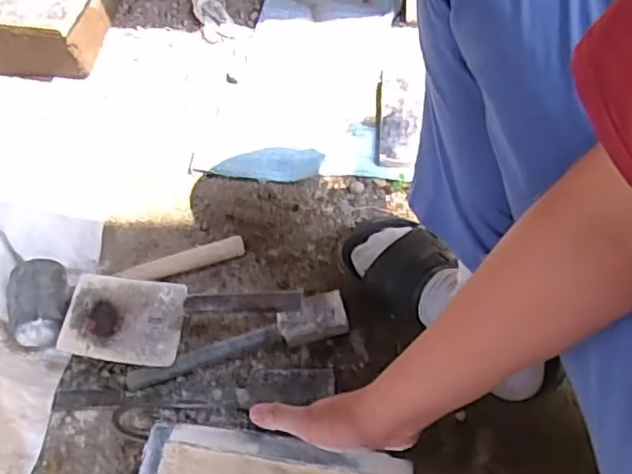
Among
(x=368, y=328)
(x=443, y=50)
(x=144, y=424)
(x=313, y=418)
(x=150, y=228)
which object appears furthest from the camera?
(x=150, y=228)

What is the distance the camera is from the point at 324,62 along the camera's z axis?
3.141 ft

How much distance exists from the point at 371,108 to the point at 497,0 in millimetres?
491

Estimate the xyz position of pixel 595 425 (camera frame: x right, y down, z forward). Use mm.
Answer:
(192, 129, 438)

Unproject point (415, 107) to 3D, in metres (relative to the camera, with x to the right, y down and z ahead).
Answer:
(0.144, -0.187, 0.876)

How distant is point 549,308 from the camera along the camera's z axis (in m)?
0.398

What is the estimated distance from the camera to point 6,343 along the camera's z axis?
0.772 m

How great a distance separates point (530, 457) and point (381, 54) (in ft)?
1.907

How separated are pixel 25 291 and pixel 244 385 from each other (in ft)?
0.928

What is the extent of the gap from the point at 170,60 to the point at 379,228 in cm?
48.9

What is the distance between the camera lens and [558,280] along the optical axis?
0.387 metres

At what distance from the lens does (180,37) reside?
102.2 centimetres

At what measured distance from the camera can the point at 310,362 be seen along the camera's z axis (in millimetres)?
742

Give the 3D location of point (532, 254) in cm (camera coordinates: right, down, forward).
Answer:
(13.7, 1.0, 39.1)

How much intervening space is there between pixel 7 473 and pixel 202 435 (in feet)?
0.900

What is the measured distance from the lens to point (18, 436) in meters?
0.715

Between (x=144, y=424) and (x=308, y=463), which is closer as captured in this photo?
(x=308, y=463)

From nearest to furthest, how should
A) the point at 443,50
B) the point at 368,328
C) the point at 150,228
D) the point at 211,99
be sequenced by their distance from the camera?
1. the point at 443,50
2. the point at 368,328
3. the point at 150,228
4. the point at 211,99

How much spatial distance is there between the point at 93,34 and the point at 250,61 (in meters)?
0.263

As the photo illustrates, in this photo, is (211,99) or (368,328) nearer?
(368,328)

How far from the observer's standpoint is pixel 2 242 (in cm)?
84.2

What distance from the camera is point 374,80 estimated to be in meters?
0.905

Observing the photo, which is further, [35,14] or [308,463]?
[35,14]
